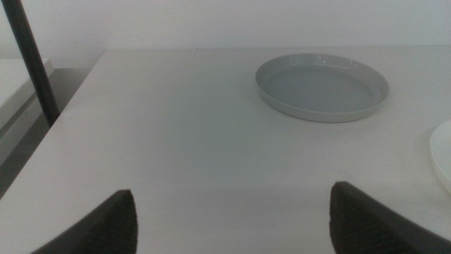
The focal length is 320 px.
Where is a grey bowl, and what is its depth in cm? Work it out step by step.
Pixel: (321, 87)
Edges: (256, 80), (386, 95)
Size in the image = √((386 − 256)² + (95 − 80)²) = 131 px
Actual size ≈ 18.2 cm
Depth = focal length × actual size ÷ size in the image = 320 × 18.2 ÷ 131 = 44.5 cm
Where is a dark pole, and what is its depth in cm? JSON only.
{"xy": [15, 10], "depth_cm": 36.4}
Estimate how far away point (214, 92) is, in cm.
47.9
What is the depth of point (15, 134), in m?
0.473
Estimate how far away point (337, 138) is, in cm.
37.9
